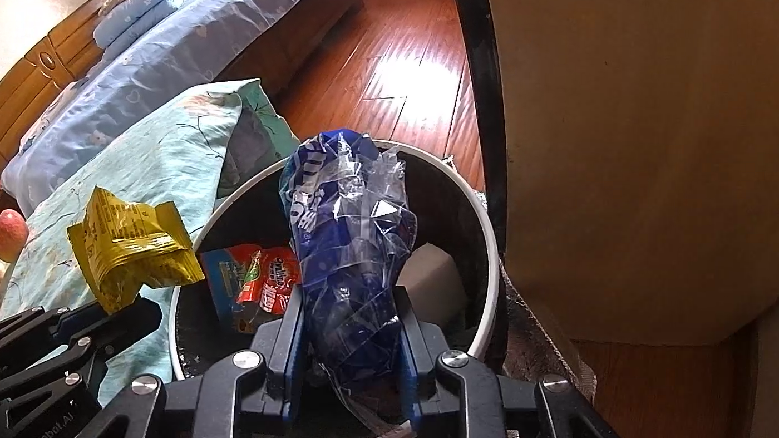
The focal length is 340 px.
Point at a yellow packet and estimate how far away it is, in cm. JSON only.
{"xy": [128, 245], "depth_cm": 13.7}
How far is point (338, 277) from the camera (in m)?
0.097
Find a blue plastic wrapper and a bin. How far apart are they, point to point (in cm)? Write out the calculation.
Blue plastic wrapper: pixel (353, 225), depth ≈ 10.8 cm
Bin: pixel (452, 217), depth ≈ 20.3 cm
Offset in the image plane ≈ 6.4 cm
Depth offset = 20.3 − 10.8 = 9.5 cm
Distance = √(offset in the image plane² + depth offset²) = √(6.4² + 9.5²) = 11.5 cm
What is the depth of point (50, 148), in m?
0.595
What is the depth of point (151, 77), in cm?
76.3
